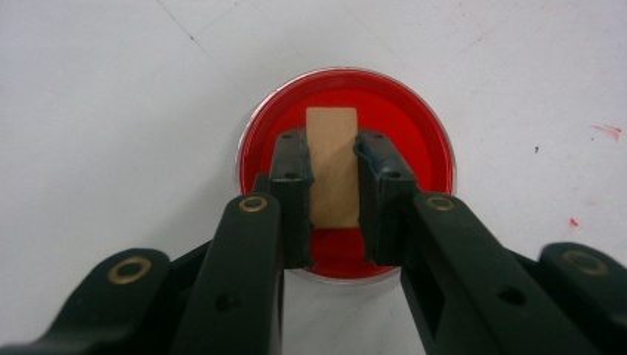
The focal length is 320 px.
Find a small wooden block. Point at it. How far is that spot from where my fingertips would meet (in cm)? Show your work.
Where the fingertips would meet: at (327, 163), depth ≈ 10.8 cm
Small wooden block: at (331, 122), depth ≈ 10.3 cm
Forward = object depth - fingertip depth = 10.3 - 10.8 = -0.5 cm
Right of the fingertips ≈ 0.1 cm
Down from the fingertips ≈ -1.3 cm
Total distance = √(forward² + right² + down²) = √((-0.5)² + 0.1² + (-1.3)²) = 1.4 cm
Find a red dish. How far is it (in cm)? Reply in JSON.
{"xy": [395, 114], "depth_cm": 12.0}
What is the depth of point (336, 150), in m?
0.10
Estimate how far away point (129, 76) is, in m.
0.13
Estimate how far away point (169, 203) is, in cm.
12.5
